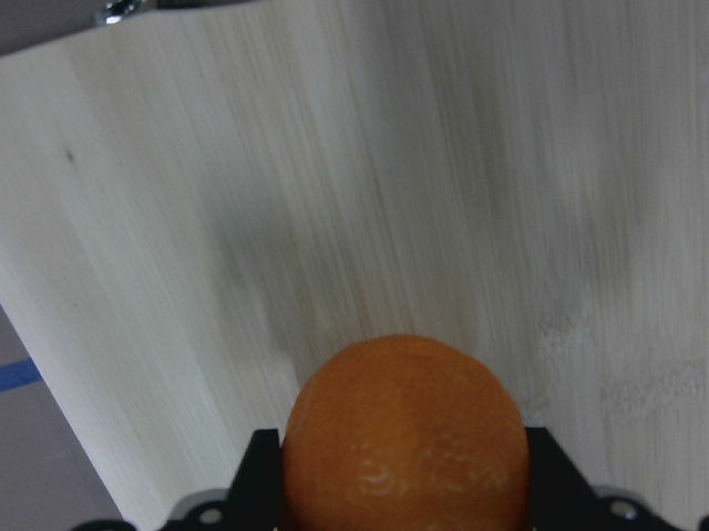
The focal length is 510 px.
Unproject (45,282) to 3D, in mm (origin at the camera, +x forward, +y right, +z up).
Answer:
(165, -100, -5)

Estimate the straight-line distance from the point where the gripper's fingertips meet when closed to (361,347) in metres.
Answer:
0.04

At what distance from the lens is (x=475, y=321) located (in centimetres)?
17.3

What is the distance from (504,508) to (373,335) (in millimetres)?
70

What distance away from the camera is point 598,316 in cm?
17.4

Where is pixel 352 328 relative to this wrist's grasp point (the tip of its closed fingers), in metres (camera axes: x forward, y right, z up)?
(0.013, -0.014, 0.037)

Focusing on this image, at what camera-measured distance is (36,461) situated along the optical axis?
196 millimetres

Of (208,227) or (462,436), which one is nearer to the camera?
(462,436)

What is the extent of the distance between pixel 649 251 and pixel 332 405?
0.11m

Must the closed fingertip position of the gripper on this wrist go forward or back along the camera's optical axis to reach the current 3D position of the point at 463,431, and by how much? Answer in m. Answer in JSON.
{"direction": "back", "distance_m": 0.037}

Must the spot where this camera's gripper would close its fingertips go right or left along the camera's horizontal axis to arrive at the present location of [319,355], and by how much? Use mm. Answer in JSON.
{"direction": "left", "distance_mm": 25}

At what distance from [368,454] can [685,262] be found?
0.12 m

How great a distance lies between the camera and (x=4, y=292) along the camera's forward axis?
0.544ft

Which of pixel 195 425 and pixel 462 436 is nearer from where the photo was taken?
pixel 462 436

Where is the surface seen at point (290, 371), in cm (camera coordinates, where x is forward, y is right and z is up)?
(17.8, -2.3, -3.6)

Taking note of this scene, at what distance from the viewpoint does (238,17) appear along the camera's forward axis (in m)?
0.14

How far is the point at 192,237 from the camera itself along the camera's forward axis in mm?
161

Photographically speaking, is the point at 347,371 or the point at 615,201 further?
the point at 615,201

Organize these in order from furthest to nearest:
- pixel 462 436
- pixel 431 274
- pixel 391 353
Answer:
pixel 431 274, pixel 391 353, pixel 462 436

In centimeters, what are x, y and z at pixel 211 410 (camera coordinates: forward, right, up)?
(18.3, -5.2, -5.1)

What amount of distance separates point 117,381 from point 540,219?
5.97 inches

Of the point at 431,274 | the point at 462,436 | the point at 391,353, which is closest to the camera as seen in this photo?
the point at 462,436

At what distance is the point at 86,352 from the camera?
174 millimetres

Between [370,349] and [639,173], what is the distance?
98 mm

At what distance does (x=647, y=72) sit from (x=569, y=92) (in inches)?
0.89

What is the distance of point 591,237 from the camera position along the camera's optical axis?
0.537 feet

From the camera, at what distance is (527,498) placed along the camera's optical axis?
12.5 centimetres
